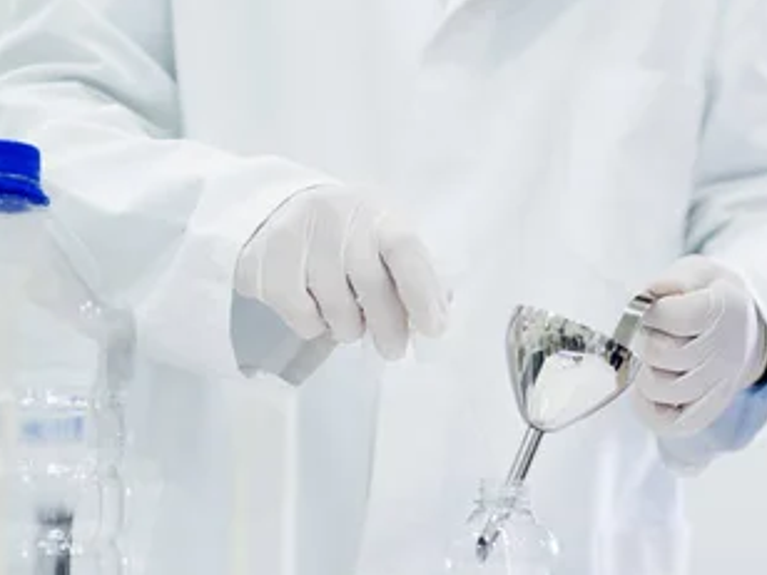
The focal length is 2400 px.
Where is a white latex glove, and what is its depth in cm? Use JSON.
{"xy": [342, 272], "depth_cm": 120.0}
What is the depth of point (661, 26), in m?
1.469
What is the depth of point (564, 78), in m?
1.461
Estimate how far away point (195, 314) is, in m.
1.237
